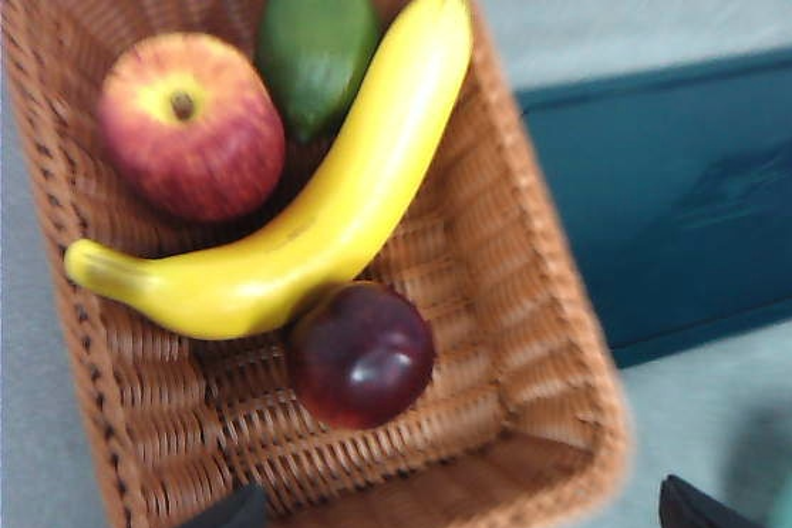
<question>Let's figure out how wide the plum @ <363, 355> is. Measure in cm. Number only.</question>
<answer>5.9</answer>
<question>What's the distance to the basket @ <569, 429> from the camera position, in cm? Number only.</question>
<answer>27.8</answer>
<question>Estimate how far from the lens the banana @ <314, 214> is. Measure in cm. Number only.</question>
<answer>27.6</answer>
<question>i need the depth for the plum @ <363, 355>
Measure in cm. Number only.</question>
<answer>24.4</answer>
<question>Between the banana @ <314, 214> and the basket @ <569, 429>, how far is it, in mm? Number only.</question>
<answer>143</answer>
